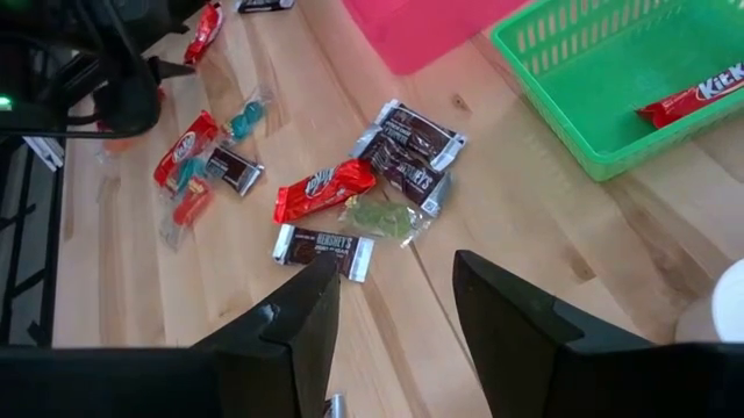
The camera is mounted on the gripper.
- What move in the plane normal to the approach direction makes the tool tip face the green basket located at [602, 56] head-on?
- The offset is 14.6 centimeters right and 6.2 centimeters up.
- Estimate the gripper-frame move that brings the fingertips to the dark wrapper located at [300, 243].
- In the end effector's own frame, reaching the dark wrapper located at [300, 243] takes a move of 6.5 centimeters left, 7.3 centimeters down and 16.6 centimeters forward.
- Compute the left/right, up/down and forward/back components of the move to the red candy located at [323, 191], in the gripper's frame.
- Using the gripper's own axes, the move from the fingertips to the red candy located at [323, 191] is 4.6 centimeters left, 3.4 centimeters down and 17.7 centimeters forward.
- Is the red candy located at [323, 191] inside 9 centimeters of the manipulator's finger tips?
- No
